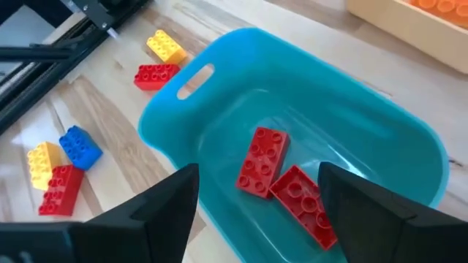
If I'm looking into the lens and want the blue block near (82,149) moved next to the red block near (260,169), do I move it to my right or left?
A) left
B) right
A)

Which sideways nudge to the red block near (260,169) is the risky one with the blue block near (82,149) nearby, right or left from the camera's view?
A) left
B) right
A)

